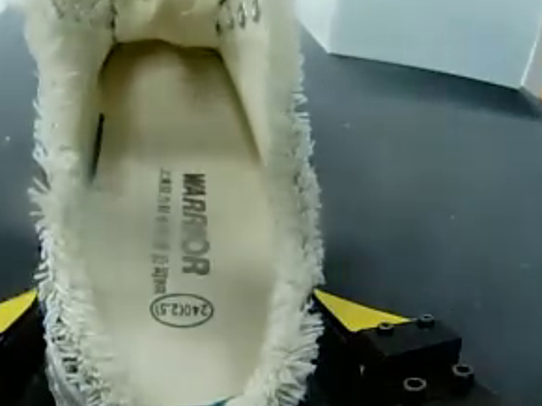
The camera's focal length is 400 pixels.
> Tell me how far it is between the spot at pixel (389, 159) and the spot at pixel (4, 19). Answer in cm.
Approximately 43.0 cm.
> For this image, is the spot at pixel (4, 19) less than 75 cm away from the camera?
Yes.
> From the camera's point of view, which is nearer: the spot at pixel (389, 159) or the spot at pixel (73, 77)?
The spot at pixel (73, 77).
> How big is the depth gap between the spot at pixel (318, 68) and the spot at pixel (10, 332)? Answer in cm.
Approximately 25.8 cm.
